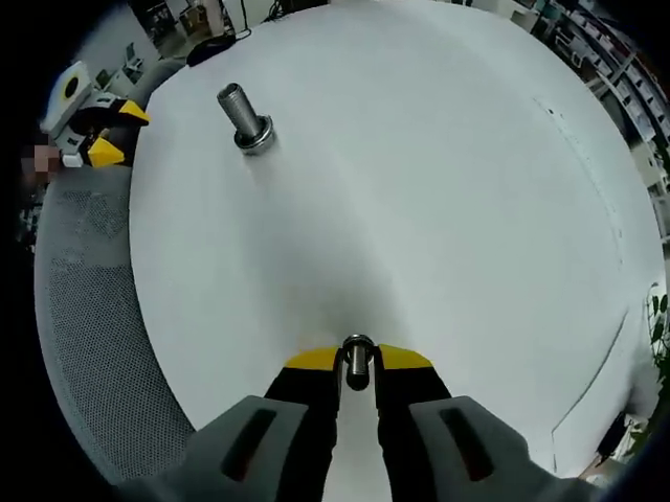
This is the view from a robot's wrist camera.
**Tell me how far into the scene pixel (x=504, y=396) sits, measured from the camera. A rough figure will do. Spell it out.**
Twelve centimetres.

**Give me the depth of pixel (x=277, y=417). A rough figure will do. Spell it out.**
Five centimetres.

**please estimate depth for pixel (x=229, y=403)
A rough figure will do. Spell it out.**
Thirteen centimetres.

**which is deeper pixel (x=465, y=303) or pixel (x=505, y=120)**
Pixel (x=505, y=120).

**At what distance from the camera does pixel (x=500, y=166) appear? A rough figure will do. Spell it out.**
Sixteen centimetres.

